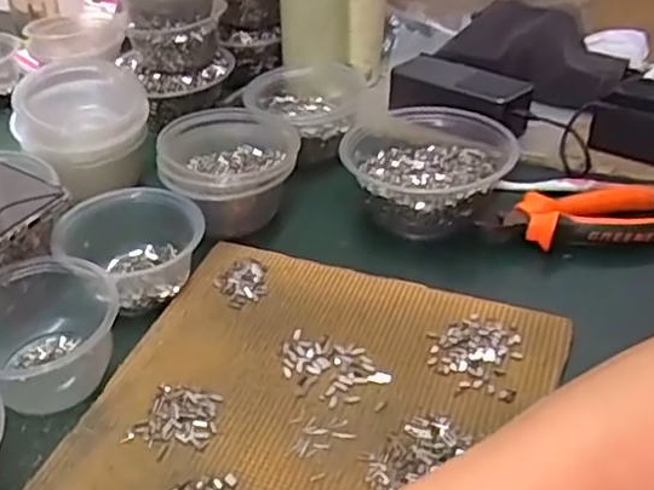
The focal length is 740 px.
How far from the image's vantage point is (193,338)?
0.51 metres

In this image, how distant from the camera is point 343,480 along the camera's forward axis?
1.387 ft

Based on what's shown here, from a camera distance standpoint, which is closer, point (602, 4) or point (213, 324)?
point (213, 324)

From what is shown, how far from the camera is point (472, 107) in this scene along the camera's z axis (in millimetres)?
674

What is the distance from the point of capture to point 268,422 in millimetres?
455

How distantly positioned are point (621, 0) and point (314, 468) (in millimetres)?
610

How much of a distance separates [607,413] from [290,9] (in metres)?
0.54

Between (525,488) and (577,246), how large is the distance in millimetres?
315

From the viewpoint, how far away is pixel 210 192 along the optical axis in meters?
0.58

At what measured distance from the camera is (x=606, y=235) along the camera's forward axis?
1.934ft

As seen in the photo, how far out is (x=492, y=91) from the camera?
693 mm

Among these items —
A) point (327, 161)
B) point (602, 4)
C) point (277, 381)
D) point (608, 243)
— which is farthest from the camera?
point (602, 4)

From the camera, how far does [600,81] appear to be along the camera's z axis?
0.72 meters

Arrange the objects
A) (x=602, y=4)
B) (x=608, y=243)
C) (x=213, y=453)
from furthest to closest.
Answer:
(x=602, y=4), (x=608, y=243), (x=213, y=453)

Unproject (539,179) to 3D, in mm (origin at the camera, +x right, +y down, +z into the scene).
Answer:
(175, -55, 662)

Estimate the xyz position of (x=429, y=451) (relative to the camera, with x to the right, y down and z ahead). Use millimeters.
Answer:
(56, 117, 434)

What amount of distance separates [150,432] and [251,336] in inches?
3.99

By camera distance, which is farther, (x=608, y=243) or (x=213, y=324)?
(x=608, y=243)

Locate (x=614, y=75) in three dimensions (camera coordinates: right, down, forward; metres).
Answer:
(0.255, -0.154, 0.723)

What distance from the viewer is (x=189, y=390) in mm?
473

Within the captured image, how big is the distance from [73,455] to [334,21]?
0.52 m

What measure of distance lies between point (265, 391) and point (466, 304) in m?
0.16

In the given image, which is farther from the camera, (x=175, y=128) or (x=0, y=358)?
(x=175, y=128)
